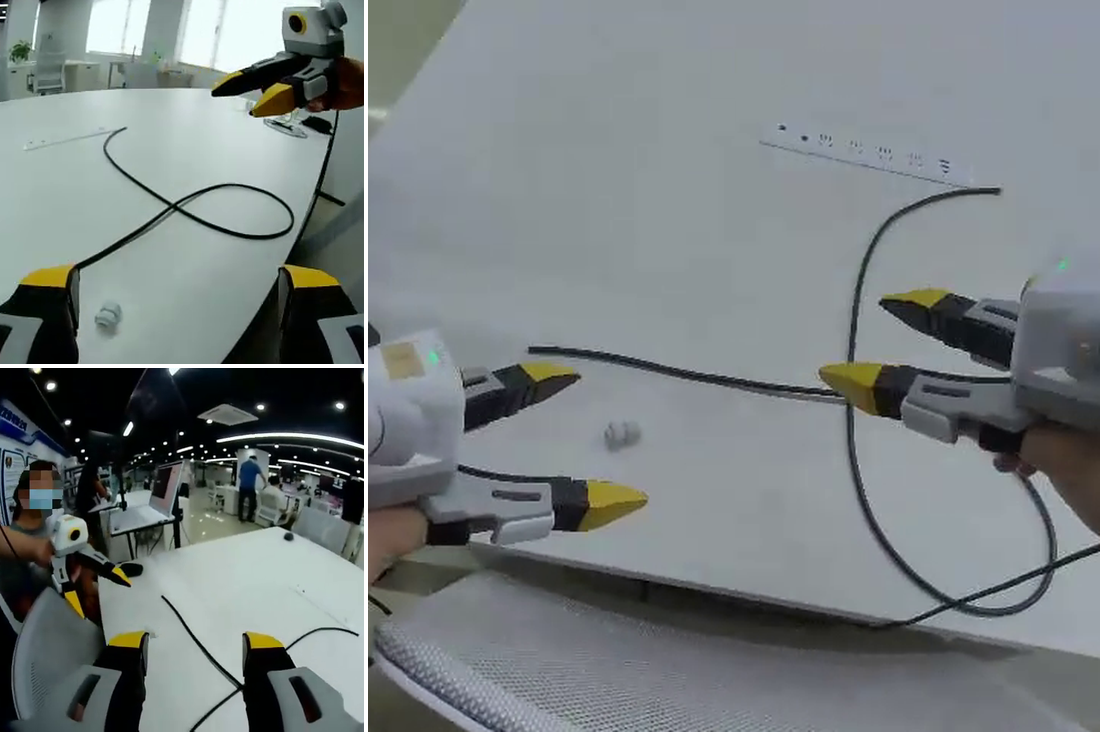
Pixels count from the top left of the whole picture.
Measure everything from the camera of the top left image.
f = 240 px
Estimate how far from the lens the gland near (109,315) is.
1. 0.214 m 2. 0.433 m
1
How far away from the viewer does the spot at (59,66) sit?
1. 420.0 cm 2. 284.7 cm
2
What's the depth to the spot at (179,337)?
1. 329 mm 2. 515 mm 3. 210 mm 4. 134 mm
3
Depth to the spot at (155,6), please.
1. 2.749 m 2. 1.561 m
1
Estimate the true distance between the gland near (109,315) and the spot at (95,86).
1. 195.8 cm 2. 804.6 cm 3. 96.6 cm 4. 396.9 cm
4
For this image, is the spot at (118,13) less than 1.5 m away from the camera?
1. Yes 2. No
2
